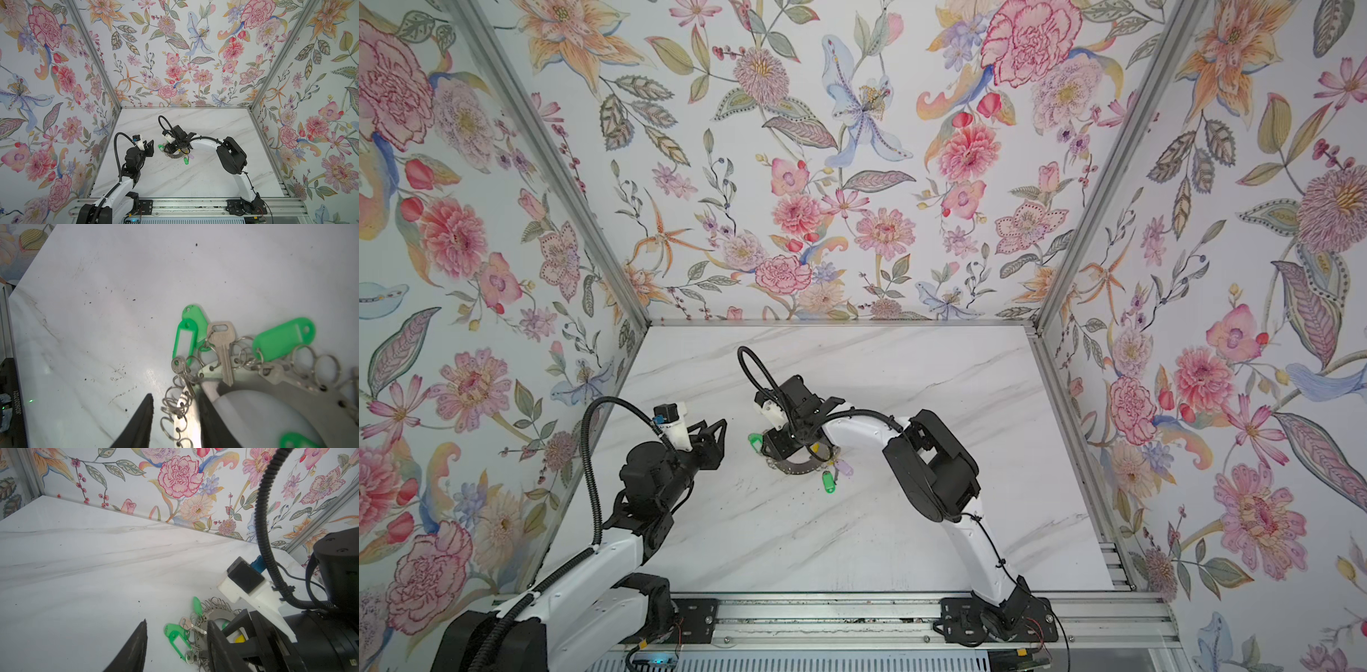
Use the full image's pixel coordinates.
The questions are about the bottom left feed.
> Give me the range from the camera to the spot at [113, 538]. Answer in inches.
13.8 in
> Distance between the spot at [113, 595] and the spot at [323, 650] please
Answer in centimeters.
29.4 cm
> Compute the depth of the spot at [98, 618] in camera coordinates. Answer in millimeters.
210 mm
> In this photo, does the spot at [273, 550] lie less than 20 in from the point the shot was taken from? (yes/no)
no
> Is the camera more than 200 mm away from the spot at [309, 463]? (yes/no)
yes
